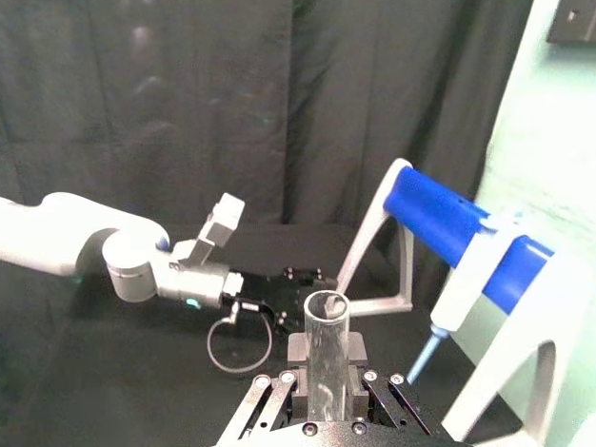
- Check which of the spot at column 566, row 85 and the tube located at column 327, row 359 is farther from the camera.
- The spot at column 566, row 85, by depth.
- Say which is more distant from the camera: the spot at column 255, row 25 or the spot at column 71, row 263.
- the spot at column 255, row 25
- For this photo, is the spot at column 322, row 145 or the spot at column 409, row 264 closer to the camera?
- Going with the spot at column 409, row 264.
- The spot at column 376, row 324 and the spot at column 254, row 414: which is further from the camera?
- The spot at column 376, row 324 is more distant.
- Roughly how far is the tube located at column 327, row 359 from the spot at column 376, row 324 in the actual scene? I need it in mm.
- That's roughly 522mm.
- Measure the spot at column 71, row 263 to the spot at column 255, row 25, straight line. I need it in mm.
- I'd say 565mm.
